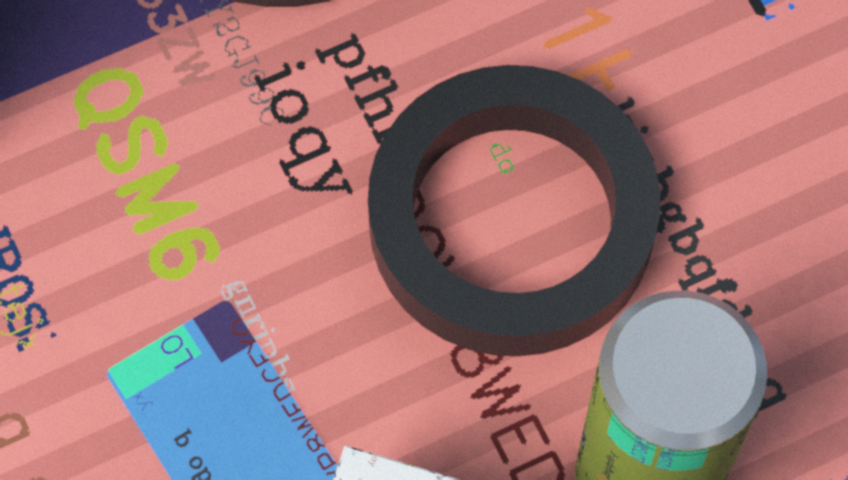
The can near (672, 391) is at a depth of 73.6 centimetres.
Judging by eye, pixel (744, 451) is 86.8 centimetres from the camera.
The depth of pixel (611, 396) is 73.8 centimetres.
